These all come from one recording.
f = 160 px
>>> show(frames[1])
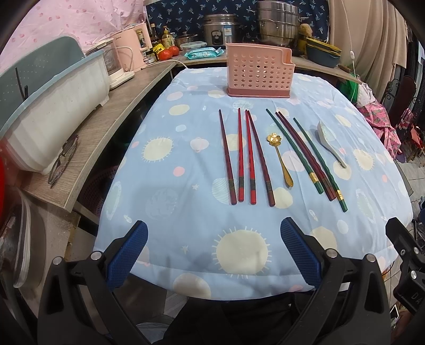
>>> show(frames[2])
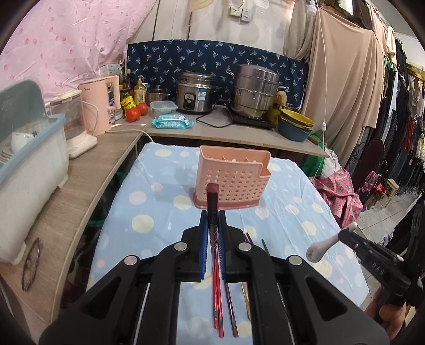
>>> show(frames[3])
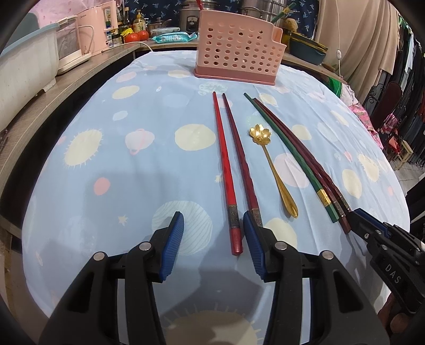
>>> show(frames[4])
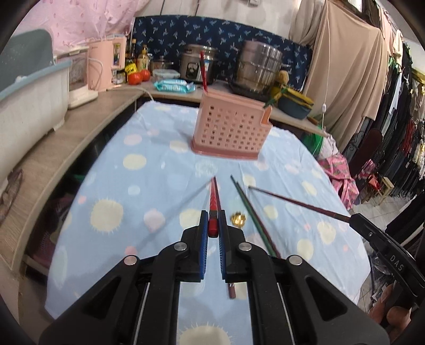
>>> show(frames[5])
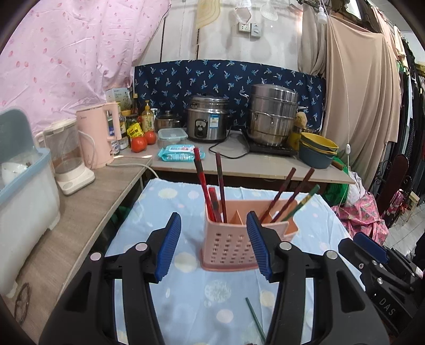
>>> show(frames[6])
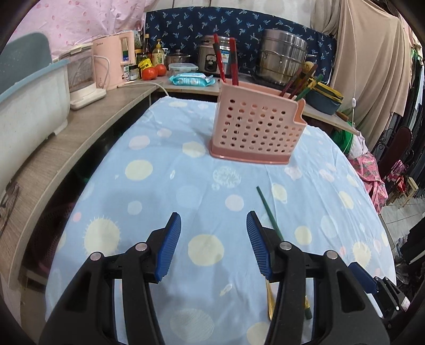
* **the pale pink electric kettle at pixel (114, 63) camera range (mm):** 445
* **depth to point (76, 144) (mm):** 237
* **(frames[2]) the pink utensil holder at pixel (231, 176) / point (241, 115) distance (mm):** 686
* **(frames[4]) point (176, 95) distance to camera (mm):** 670
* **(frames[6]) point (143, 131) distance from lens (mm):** 353
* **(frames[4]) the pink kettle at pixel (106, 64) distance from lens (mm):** 457
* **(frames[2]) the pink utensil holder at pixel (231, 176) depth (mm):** 363
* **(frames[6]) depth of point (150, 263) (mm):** 66
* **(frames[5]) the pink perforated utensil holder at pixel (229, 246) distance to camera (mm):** 258
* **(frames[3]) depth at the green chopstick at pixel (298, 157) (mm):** 175
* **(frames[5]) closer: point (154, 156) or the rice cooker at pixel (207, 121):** point (154, 156)
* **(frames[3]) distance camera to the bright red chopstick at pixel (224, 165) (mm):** 157
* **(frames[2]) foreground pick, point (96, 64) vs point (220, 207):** point (220, 207)
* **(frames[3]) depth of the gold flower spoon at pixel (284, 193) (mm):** 144
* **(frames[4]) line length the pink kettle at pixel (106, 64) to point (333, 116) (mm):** 1675
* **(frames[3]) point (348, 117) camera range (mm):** 298
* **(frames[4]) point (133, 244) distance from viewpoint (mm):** 199
